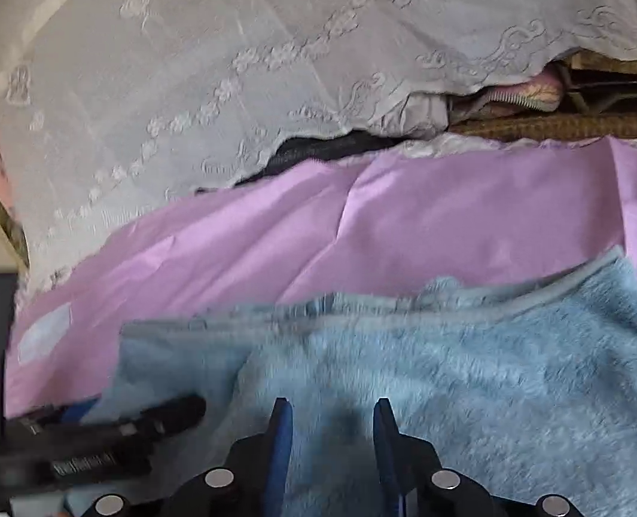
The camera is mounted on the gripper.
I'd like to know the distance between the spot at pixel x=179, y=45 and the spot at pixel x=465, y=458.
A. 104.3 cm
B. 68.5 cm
B
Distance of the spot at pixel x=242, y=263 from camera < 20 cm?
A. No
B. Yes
A
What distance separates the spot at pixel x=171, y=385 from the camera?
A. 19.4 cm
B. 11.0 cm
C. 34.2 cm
A
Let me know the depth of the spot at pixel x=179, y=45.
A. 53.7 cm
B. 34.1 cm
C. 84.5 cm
A
